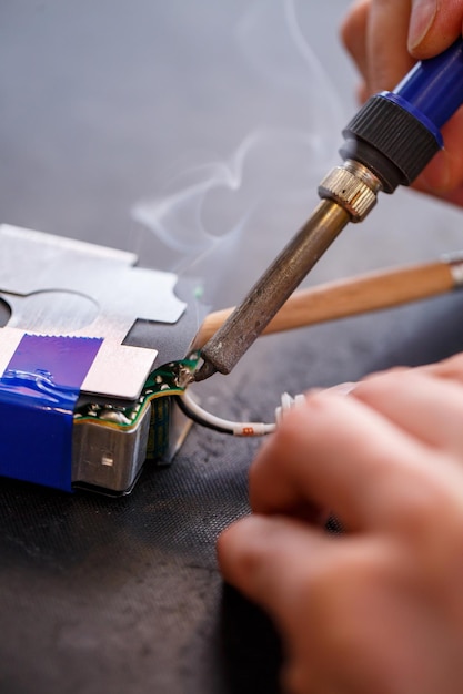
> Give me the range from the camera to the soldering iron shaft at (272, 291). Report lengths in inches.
12.5 in.
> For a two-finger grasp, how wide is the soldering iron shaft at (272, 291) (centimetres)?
0.8 cm.
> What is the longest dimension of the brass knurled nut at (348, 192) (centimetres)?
1.4 cm.
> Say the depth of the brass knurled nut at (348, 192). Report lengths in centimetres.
32.6 cm.
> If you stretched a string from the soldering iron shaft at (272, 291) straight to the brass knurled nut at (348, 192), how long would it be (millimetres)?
34 mm.
